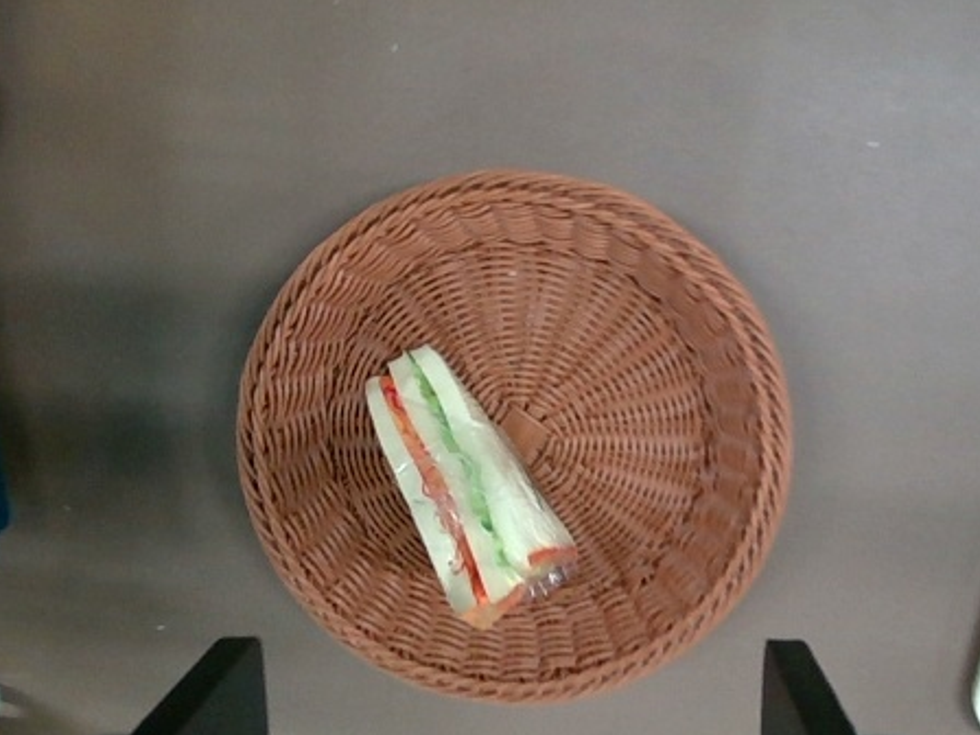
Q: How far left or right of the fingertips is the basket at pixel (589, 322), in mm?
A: 17 millimetres right, approximately.
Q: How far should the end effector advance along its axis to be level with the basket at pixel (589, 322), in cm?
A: Approx. 32.0 centimetres.
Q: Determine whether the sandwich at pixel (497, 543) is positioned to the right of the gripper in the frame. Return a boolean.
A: False
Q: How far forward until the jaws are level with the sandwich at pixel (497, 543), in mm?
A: 227 millimetres ahead.
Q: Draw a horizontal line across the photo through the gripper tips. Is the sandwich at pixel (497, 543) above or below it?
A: In the photo, the sandwich at pixel (497, 543) is above the gripper tips.
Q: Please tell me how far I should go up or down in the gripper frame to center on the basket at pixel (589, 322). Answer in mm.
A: The TCP, moving up or down in the gripper's frame to center on the basket at pixel (589, 322), needs to go 31 millimetres up.
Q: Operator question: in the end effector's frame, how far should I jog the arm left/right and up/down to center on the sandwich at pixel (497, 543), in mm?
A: Move the gripper 27 millimetres left and 63 millimetres down.
